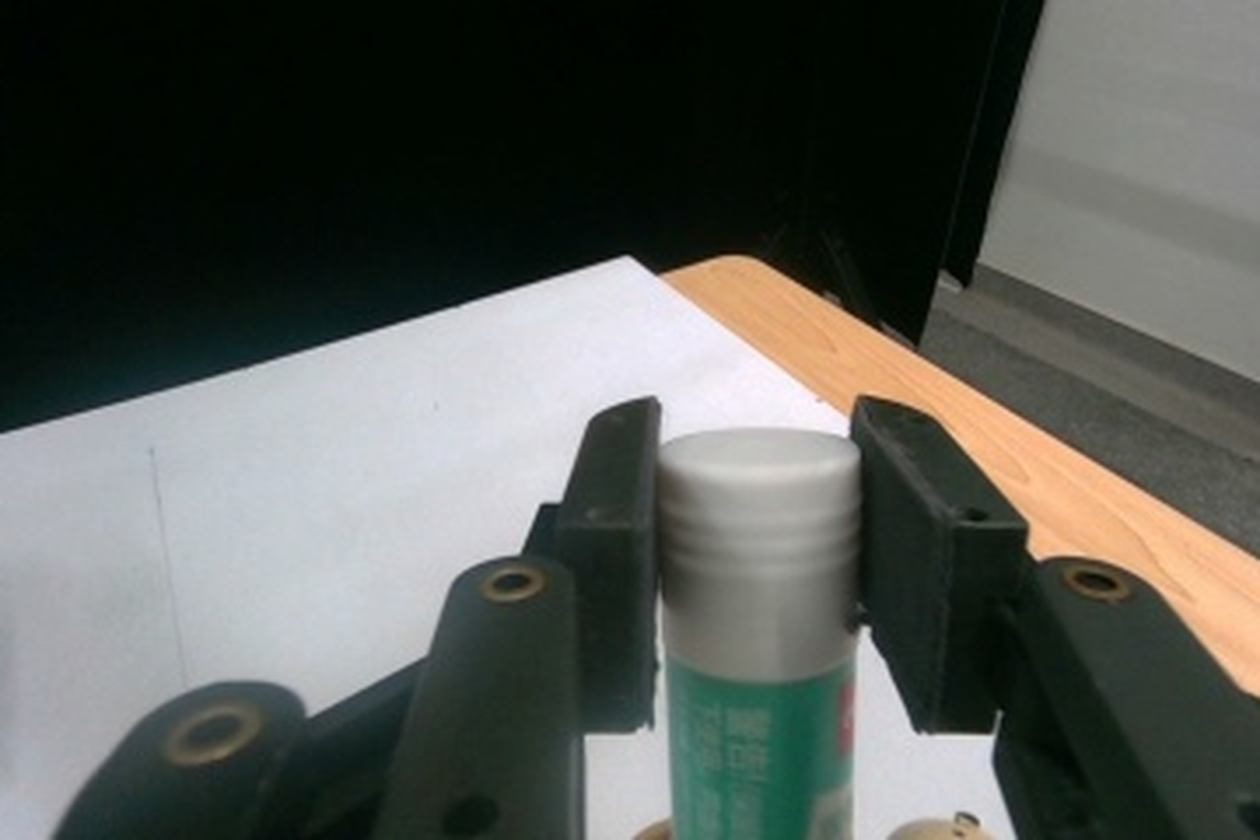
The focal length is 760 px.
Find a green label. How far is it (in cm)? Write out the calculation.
Position in the image: (757, 733)
Opposite edges: (673, 750), (852, 750)
Size in pixels = 852 - 673 = 179 px
Physical size ≈ 2.2 cm
Depth = focal length · physical size / size in pixels = 760 · 2.2 / 179 = 9.3 cm
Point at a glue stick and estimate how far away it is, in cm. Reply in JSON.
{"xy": [757, 484], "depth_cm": 8.6}
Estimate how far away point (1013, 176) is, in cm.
168.0
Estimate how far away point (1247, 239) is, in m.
1.353
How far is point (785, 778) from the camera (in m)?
0.087
